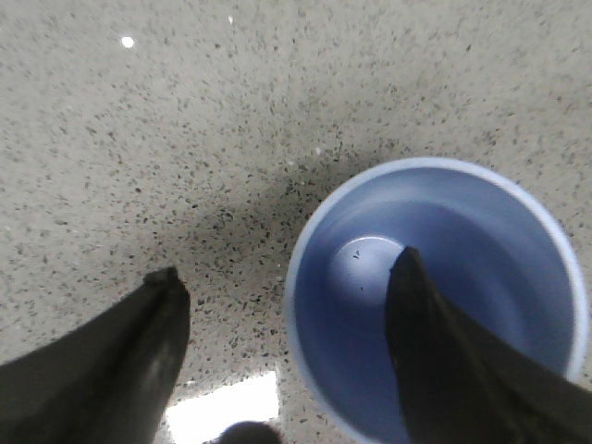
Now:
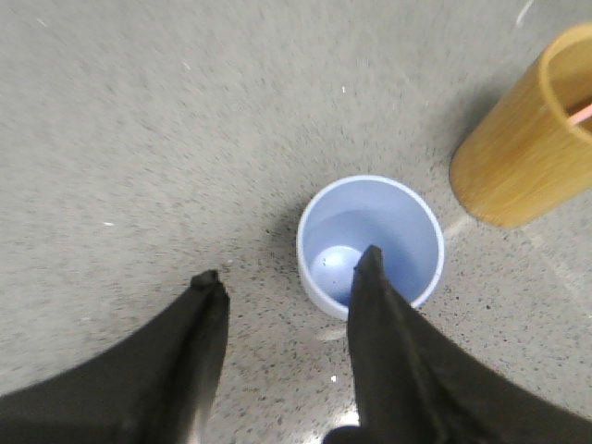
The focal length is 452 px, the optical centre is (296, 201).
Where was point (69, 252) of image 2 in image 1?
[276, 72]
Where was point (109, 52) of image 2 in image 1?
out of view
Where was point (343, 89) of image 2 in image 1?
out of view
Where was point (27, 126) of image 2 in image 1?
out of view
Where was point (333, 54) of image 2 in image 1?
out of view
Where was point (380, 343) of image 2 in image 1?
on the gripper
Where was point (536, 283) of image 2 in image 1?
out of view
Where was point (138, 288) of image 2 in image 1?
[361, 139]
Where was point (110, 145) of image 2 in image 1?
out of view
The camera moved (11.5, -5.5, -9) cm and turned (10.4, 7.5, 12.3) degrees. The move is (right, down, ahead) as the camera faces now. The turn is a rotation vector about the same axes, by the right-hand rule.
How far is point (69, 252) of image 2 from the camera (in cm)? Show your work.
Same point in image 1: (276, 72)
Lens distortion: small
Corrected for the turn = (276, 72) rotated by (-10.4, -7.5, -12.3) degrees = (200, 169)
Disparity in x = 200 − 69 = 131 px
Pixels from centre = 200 − 296 = -96 px
Depth = (focal length × move right − pixels from centre × move ahead) ÷ disparity = (452 × 11.5 − (-96) × (-9)) ÷ 131 = (5198 − 864) ÷ 131 = 4334 ÷ 131 = 33.1 cm
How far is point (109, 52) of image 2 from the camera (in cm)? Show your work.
Same point in image 1: out of view, so can't triangulate
Depth ≈ 39.5 cm
